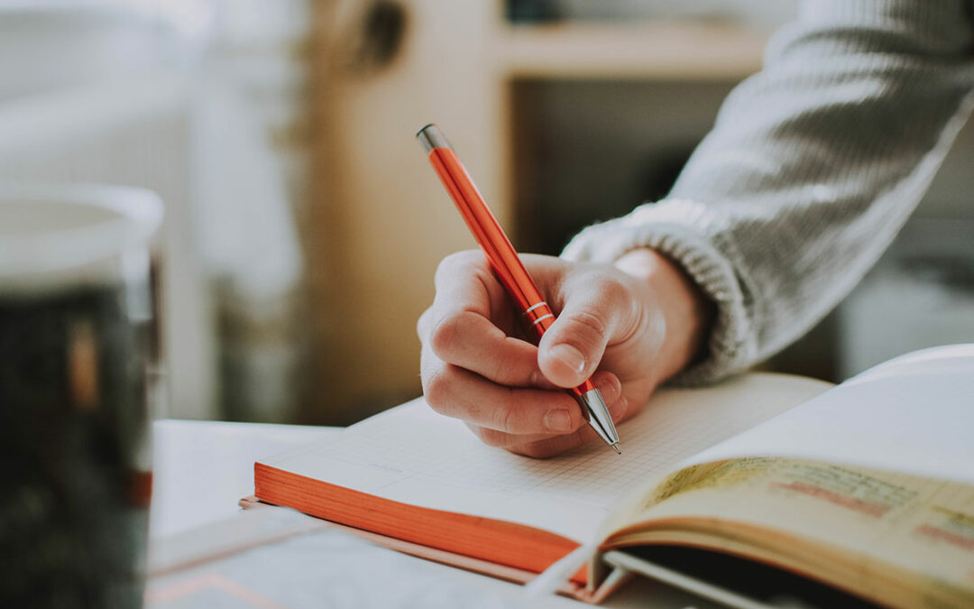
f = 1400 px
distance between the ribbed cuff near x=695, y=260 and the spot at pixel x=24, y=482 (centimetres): 30
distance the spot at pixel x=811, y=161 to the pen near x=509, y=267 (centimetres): 18
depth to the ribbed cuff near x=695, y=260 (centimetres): 50
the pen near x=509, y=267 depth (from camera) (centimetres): 43
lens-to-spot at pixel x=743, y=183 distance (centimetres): 54
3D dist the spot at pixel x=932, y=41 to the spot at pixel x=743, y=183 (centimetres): 11
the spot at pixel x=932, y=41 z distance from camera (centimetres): 58
